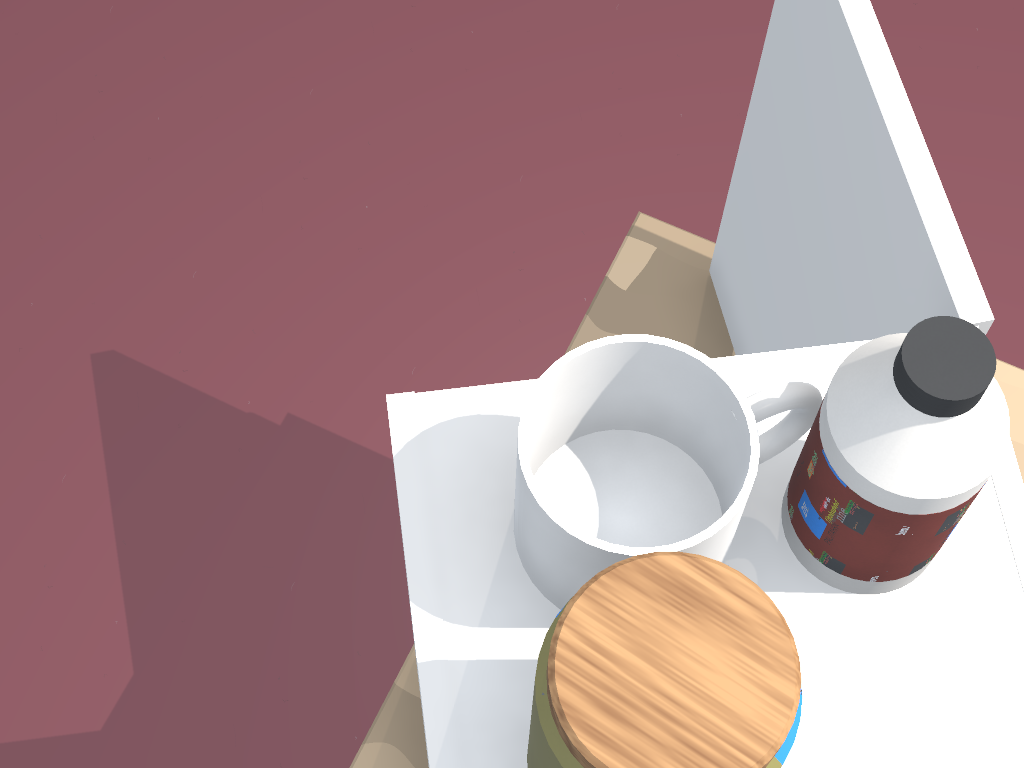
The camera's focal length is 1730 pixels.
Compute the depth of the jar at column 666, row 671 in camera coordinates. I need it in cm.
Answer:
51.7cm.
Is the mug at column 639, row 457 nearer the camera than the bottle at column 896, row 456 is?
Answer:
No.
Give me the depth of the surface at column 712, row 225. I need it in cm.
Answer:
193.6cm.
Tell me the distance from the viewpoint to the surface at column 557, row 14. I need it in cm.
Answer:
205.9cm.
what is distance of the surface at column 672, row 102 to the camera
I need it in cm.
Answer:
200.7cm.
